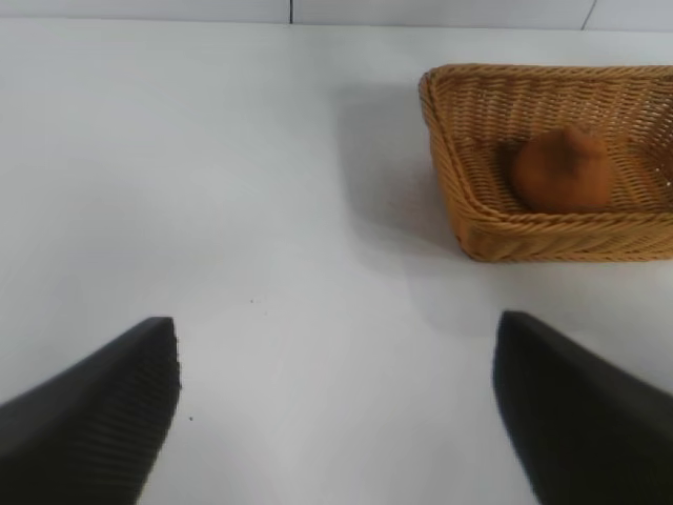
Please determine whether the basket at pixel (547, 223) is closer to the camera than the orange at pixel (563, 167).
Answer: yes
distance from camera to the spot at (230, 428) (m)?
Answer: 0.345
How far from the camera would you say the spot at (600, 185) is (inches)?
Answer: 18.1
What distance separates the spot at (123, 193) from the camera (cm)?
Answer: 46.0
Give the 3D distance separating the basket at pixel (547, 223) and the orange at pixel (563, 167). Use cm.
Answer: 11.8
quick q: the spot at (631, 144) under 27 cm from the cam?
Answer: no
